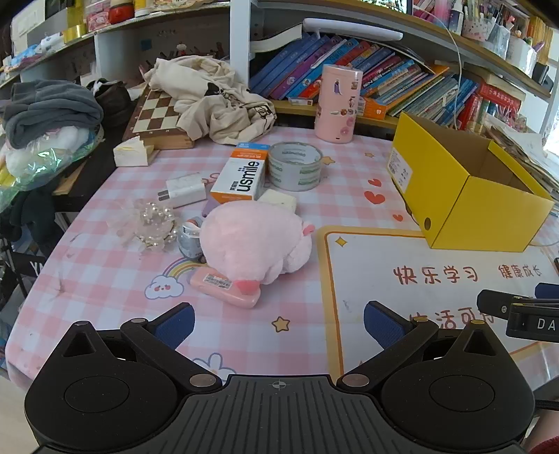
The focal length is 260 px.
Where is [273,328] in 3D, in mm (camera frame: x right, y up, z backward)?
(-7, -79, -228)

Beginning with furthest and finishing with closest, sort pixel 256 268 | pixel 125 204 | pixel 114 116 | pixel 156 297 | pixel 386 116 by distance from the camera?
pixel 386 116
pixel 114 116
pixel 125 204
pixel 156 297
pixel 256 268

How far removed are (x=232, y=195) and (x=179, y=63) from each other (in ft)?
1.216

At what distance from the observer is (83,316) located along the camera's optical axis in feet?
0.691

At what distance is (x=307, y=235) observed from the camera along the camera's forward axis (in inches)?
9.89

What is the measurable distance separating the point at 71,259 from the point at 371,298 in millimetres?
367

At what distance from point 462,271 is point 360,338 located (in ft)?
0.612

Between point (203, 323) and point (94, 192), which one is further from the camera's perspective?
point (94, 192)

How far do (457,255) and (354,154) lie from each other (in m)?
0.280

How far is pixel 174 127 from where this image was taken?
430mm

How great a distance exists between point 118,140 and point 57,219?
0.662 ft

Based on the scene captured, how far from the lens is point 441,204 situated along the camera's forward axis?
0.284 meters

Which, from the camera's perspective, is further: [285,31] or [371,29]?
[285,31]

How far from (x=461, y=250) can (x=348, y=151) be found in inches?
11.61

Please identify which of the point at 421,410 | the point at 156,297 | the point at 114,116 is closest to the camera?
the point at 421,410

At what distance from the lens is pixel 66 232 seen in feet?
0.956

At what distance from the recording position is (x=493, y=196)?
233 mm

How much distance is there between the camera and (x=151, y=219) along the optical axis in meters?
0.301

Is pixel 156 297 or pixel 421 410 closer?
pixel 421 410

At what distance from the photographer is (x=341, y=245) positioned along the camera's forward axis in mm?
308

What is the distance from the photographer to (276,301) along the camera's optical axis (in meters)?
0.249

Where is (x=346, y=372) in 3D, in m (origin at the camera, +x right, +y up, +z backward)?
(0.056, -0.113, -0.201)

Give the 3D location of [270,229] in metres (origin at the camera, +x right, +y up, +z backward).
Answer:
(-0.009, 0.010, -0.222)
